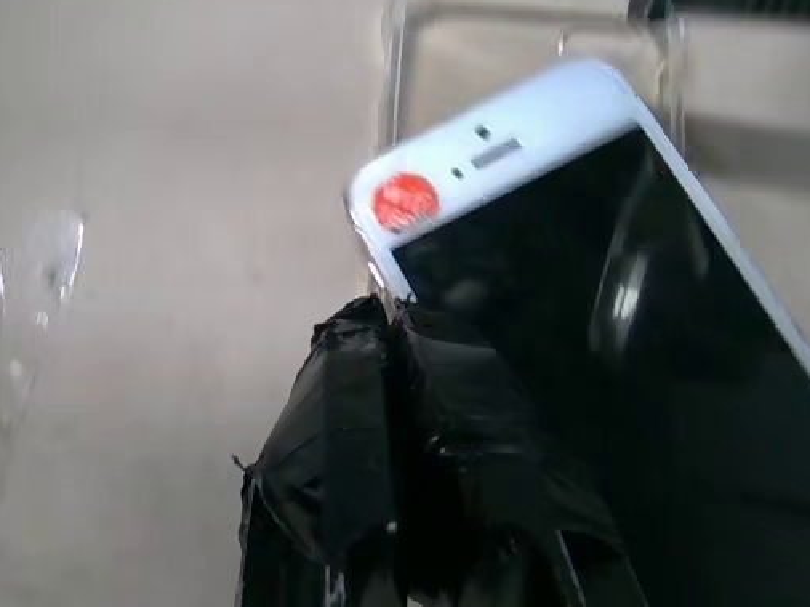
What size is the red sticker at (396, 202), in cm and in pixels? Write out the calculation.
Real size ≈ 1.1 cm
Endpoints: (375, 212), (432, 186)
Apparent size = √((432 − 375)² + (212 − 186)²) = 63 px
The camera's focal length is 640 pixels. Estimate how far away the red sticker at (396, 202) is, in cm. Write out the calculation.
Distance = focal length × real size / apparent size = 640 × 1.1 / 63 = 11.2 cm
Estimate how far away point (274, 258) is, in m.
0.119
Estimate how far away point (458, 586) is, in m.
0.060
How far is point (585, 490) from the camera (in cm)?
6.0
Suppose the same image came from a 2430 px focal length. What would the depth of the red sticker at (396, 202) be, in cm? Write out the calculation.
Distance = focal length × real size / apparent size = 2430 × 1.1 / 63 = 42.4 cm
